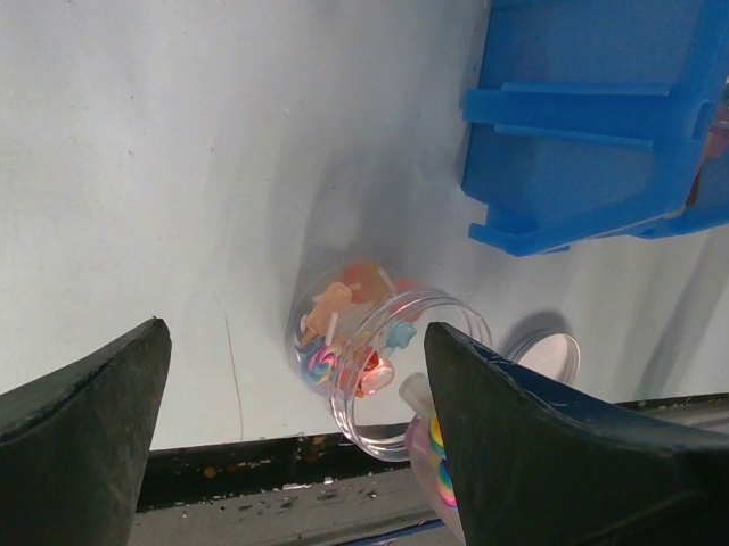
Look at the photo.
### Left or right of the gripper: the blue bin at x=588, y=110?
Right

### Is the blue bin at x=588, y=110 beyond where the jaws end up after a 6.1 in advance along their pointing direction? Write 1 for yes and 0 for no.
0

